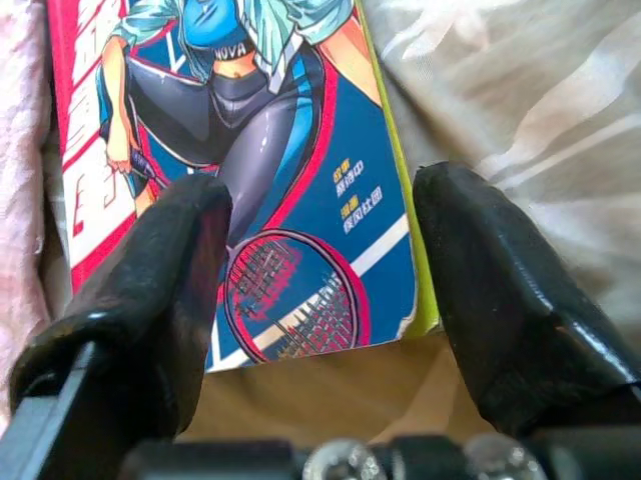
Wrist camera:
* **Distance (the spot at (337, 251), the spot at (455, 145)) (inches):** 1.7
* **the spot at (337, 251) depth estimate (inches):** 4.6
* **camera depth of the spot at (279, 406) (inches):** 5.2
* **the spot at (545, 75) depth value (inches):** 3.9
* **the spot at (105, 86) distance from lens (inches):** 7.2
